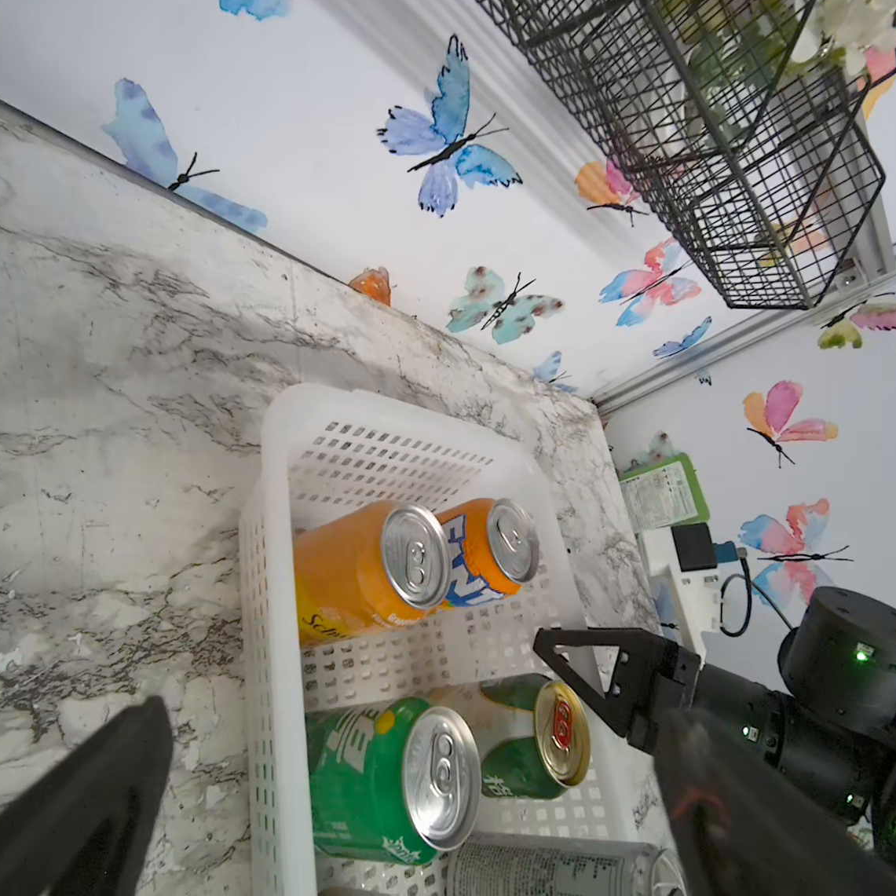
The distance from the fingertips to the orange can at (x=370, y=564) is 175 mm.
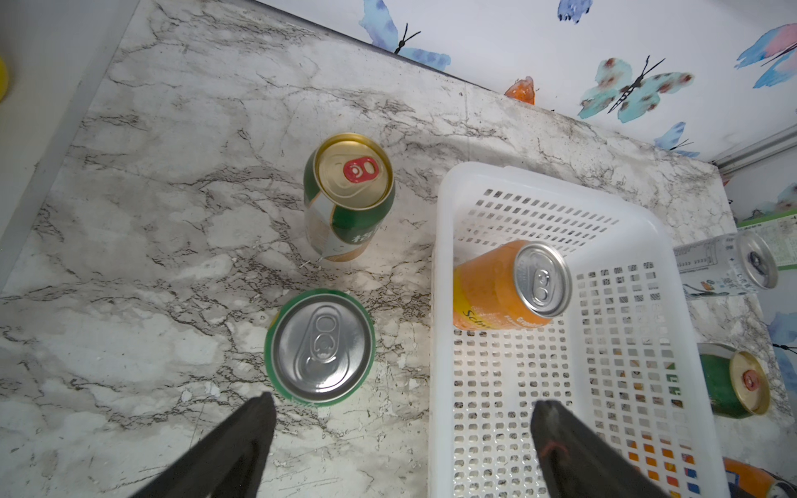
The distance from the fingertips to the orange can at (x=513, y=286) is 129 mm.
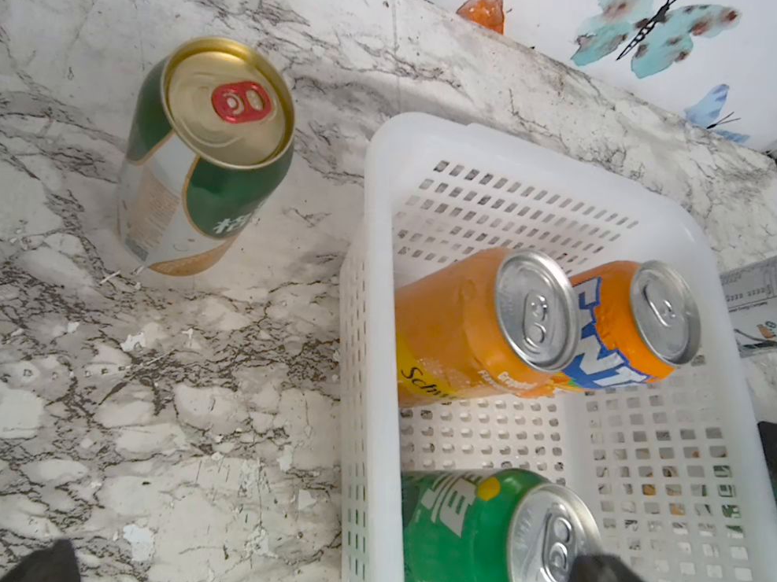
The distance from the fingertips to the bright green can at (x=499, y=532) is 131 mm.
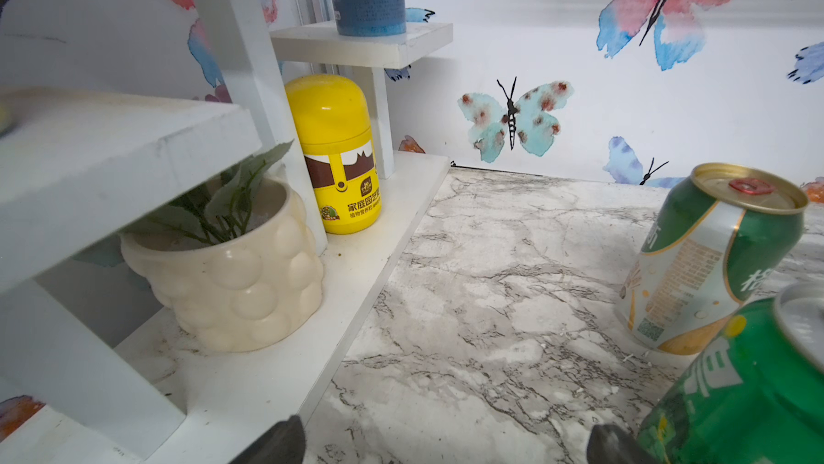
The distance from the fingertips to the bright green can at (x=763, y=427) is 110 mm.
